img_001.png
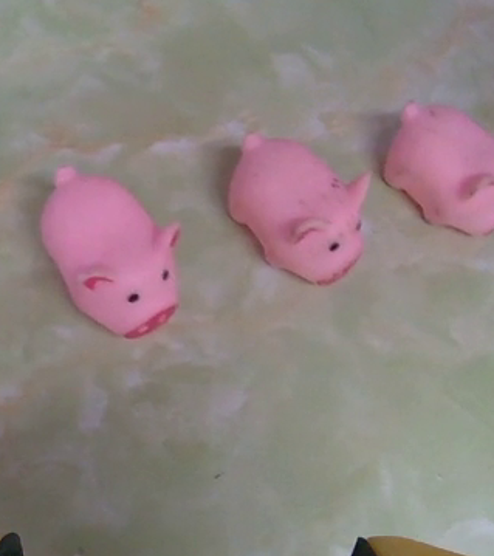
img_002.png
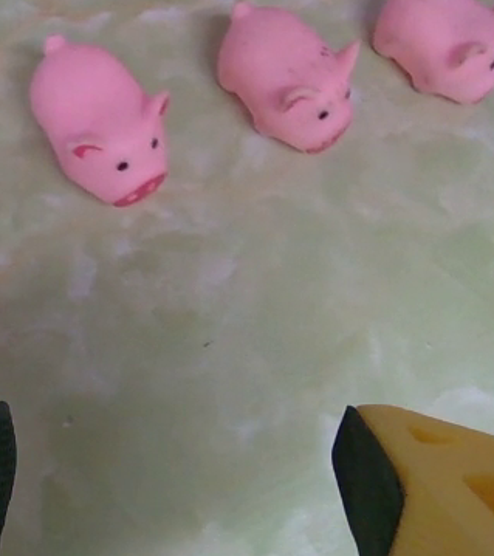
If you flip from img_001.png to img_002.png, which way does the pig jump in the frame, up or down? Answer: Up
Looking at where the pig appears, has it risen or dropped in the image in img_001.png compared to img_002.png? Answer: Dropped
